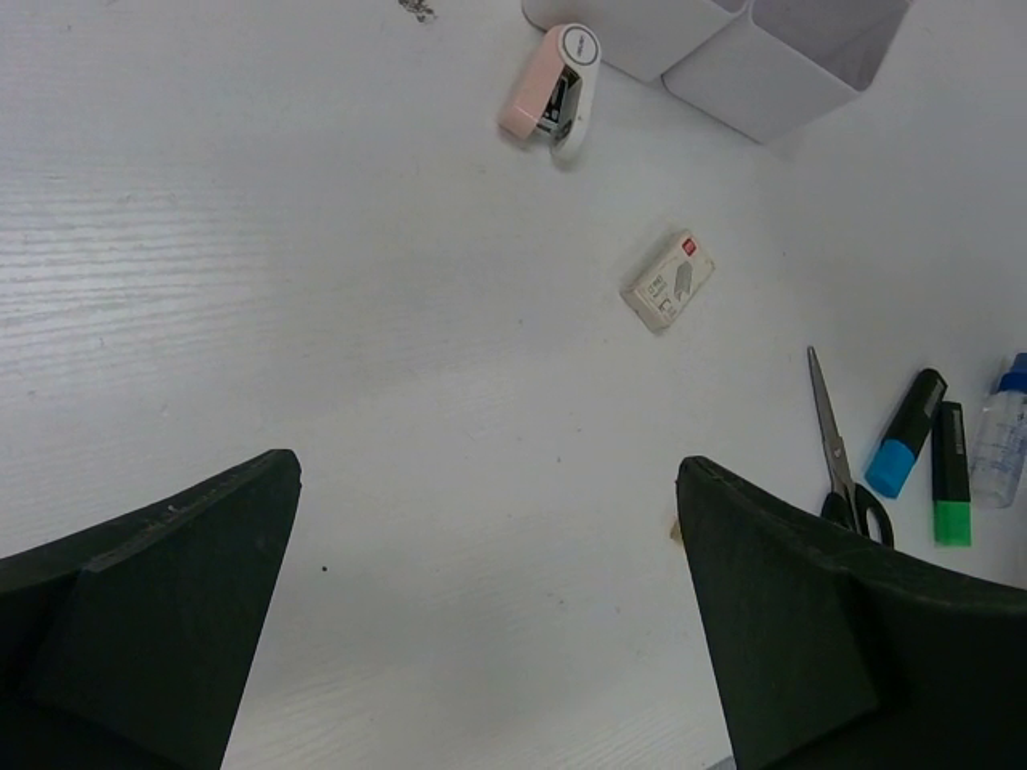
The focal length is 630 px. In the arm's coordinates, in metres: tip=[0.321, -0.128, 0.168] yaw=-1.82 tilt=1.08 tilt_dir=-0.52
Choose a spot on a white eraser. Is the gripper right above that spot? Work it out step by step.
White eraser: pixel (658, 295)
Going straight down, the gripper lands at: (350, 472)
Error right in the image ≈ 0.159 m
Error up in the image ≈ 0.097 m
Image right, in the arm's axes = (cos(yaw), sin(yaw)) = (cos(-1.82), sin(-1.82)) = (-0.247, -0.969)
Image up, in the arm's axes = (-sin(yaw), cos(yaw)) = (0.969, -0.247)
Move = error right * image right + error up * image up = 0.159 * (-0.247, -0.969) + 0.097 * (0.969, -0.247) = (0.055, -0.178) m
Goal = tip + move = (0.321, -0.128) + (0.055, -0.178) = (0.376, -0.306) m
Distance to move = sqrt(0.055^2 + (-0.178)^2) = 0.186 m
Lined up (within 0.02 m)? 0.186 >= 0.02, so no
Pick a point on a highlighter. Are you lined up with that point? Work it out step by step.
Highlighter: pixel (904, 440)
Going straight down, the gripper lands at: (350, 472)
Error right in the image ≈ 0.368 m
Error up in the image ≈ 0.023 m
Image right, in the arm's axes = (cos(yaw), sin(yaw)) = (cos(-1.82), sin(-1.82)) = (-0.247, -0.969)
Image up, in the arm's axes = (-sin(yaw), cos(yaw)) = (0.969, -0.247)
Move = error right * image right + error up * image up = 0.368 * (-0.247, -0.969) + 0.023 * (0.969, -0.247) = (-0.069, -0.362) m
Goal = tip + move = (0.321, -0.128) + (-0.069, -0.362) = (0.252, -0.490) m
Distance to move = sqrt((-0.069)^2 + (-0.362)^2) = 0.369 m
Lined up (within 0.02 m)? 0.369 >= 0.02, so no
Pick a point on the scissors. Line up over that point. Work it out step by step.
Scissors: pixel (851, 506)
Going straight down, the gripper lands at: (350, 472)
Error right in the image ≈ 0.322 m
Error up in the image ≈ -0.020 m
Image right, in the arm's axes = (cos(yaw), sin(yaw)) = (cos(-1.82), sin(-1.82)) = (-0.247, -0.969)
Image up, in the arm's axes = (-sin(yaw), cos(yaw)) = (0.969, -0.247)
Move = error right * image right + error up * image up = 0.322 * (-0.247, -0.969) + (-0.020) * (0.969, -0.247) = (-0.099, -0.307) m
Goal = tip + move = (0.321, -0.128) + (-0.099, -0.307) = (0.222, -0.435) m
Distance to move = sqrt((-0.099)^2 + (-0.307)^2) = 0.323 m
Lined up before moving (within 0.02 m)? 0.323 >= 0.02, so no
